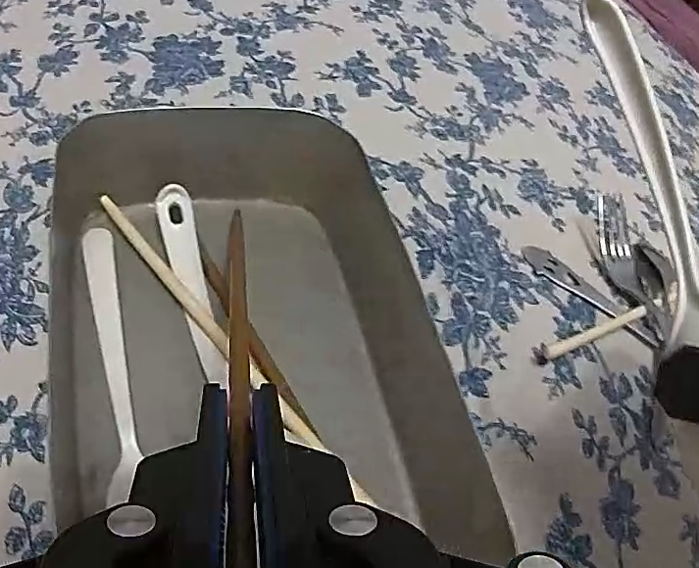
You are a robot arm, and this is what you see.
**Question:** What's the z-distance of the surface at [380, 551] from the camera?
**Answer:** Close to 7.8 cm.

**Question:** What's the z-distance of the surface at [368, 262] from the camera?
**Answer:** Close to 25.2 cm.

**Question:** What's the z-distance of the surface at [289, 524] from the camera?
**Answer:** Close to 8.5 cm.

**Question:** What's the z-distance of the surface at [389, 273] from the camera?
**Answer:** Close to 23.7 cm.

**Question:** What's the z-distance of the surface at [20, 367] from the camera?
**Answer:** Close to 20.2 cm.

**Question:** What's the z-distance of the surface at [159, 103] from the camera?
**Answer:** Close to 31.5 cm.

